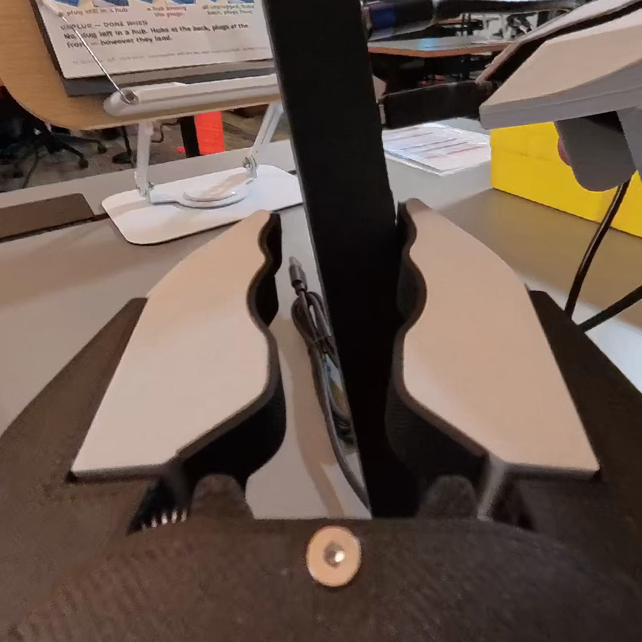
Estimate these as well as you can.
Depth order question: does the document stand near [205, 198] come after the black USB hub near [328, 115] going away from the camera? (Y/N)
Y
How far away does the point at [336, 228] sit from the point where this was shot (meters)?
In this image, the depth of the point at [336, 228] is roughly 0.110 meters.
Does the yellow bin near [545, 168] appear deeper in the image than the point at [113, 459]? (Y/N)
Y
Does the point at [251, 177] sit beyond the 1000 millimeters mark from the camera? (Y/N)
N
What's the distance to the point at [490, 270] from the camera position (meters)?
Relative to the camera, the point at [490, 270] sits at a depth of 0.099 meters.
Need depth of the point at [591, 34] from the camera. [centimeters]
Seen from the camera, the point at [591, 34] lies at a depth of 8.9 centimeters.
